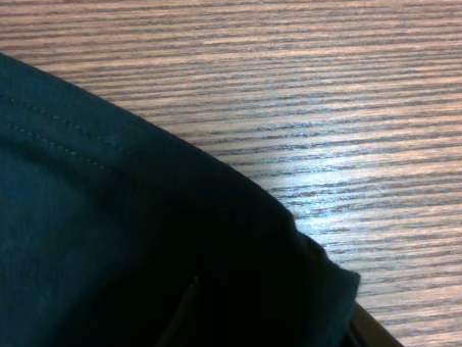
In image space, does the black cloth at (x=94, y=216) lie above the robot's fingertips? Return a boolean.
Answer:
true
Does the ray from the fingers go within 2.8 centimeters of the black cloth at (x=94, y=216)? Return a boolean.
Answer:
false
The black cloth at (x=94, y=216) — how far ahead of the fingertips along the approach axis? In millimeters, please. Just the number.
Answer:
14
